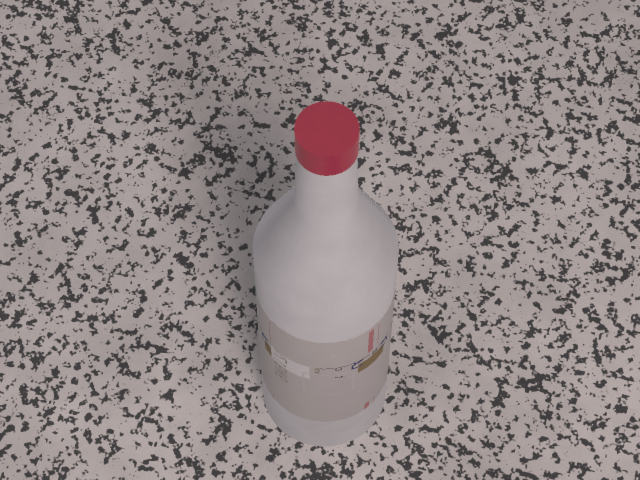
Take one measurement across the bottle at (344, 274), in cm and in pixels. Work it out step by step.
Actual size ≈ 7.3 cm
Edges: (254, 274), (396, 274)
Size in the image = 396 − 254 = 142 px
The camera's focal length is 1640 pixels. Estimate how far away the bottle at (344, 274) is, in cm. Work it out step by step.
Distance from the camera = focal length × actual size / size in the image = 1640 × 7.3 / 142 = 84.3 cm
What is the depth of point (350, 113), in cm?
75.4
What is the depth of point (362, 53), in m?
1.135
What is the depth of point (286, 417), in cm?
97.6
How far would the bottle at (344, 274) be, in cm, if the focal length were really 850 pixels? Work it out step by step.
Distance from the camera = focal length × actual size / size in the image = 850 × 7.3 / 142 = 43.7 cm
